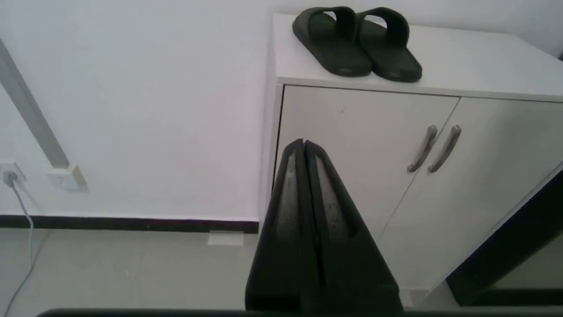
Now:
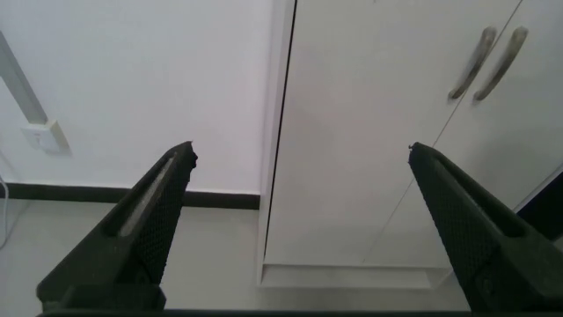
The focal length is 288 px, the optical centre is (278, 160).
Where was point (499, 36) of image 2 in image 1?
[440, 131]
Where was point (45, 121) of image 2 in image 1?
[67, 166]
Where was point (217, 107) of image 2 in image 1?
[218, 152]
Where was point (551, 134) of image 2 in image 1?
[493, 192]
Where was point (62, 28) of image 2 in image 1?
[84, 94]
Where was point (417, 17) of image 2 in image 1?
[375, 121]
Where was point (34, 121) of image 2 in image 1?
[58, 166]
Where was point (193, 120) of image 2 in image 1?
[198, 162]
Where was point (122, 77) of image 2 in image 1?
[135, 130]
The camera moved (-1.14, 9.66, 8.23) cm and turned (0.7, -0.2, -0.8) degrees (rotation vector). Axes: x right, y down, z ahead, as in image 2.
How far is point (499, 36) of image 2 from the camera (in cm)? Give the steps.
Same point in image 1: (440, 131)
Lens distortion: small
With the camera's turn undone = (440, 131) rotated by (-0.7, 0.2, 0.8) degrees = (442, 137)
Disparity in y = 137 − 36 = 101 px
Pixels from centre = 137 − 160 = -23 px
Depth = (focal length × move down − pixels from centre × move ahead) ÷ disparity = (288 × 9.66 − (-23) × 8.23) ÷ 101 = (2782.08 − (-189.29)) ÷ 101 = 2971.37 ÷ 101 = 29.4 cm
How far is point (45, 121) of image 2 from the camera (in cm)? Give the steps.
Same point in image 1: (67, 166)
Lens distortion: small
With the camera's turn undone = (67, 166) rotated by (-0.7, 0.2, 0.8) degrees = (68, 167)
Disparity in y = 167 − 121 = 46 px
Pixels from centre = 167 − 160 = 7 px
Depth = (focal length × move down − pixels from centre × move ahead) ÷ disparity = (288 × 9.66 − 7 × 8.23) ÷ 46 = (2782.08 − 57.61) ÷ 46 = 2724.47 ÷ 46 = 59.2 cm
